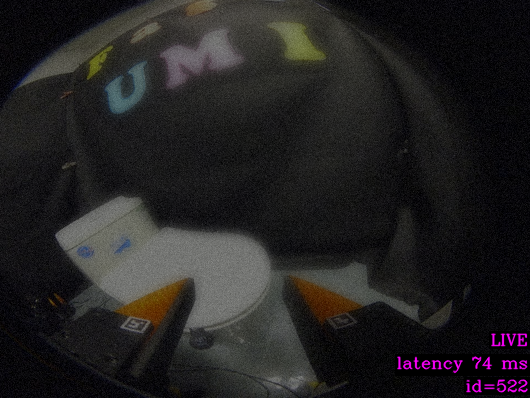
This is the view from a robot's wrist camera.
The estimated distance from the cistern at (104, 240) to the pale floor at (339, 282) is 33.9 inches.
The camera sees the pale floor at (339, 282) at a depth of 24.0 inches.
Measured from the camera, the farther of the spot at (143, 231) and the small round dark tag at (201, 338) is the spot at (143, 231).
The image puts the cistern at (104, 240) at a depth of 15.0 inches.
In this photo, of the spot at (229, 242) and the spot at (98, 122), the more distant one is the spot at (98, 122).
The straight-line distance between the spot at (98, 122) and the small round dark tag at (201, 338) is 50.5 inches.
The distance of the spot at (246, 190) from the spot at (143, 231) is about 17.5 inches.
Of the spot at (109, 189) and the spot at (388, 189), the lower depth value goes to the spot at (388, 189).
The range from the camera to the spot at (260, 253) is 15.2 inches.
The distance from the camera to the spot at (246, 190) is 28.8 inches.
